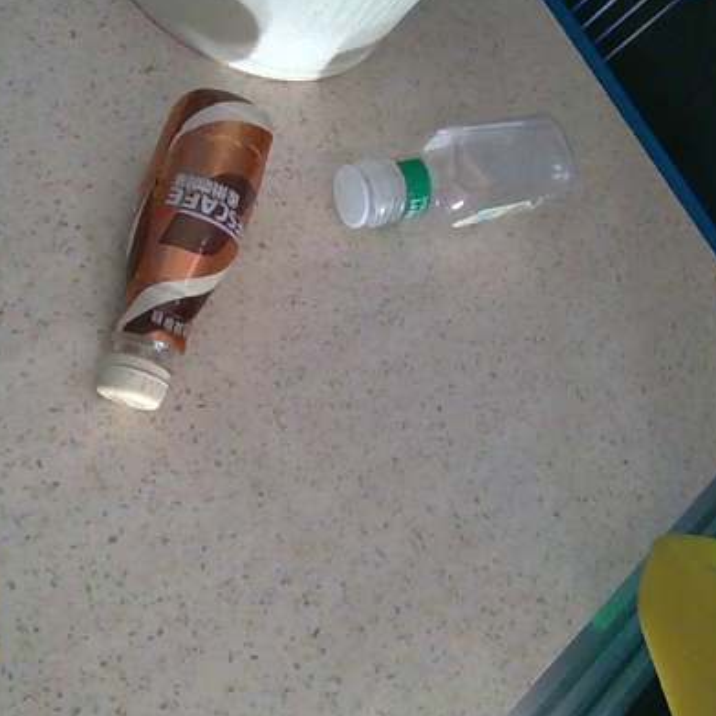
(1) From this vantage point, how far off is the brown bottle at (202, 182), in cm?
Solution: 35.0 cm.
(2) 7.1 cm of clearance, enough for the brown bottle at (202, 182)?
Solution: Yes.
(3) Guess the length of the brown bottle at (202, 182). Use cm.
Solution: 16.6 cm.
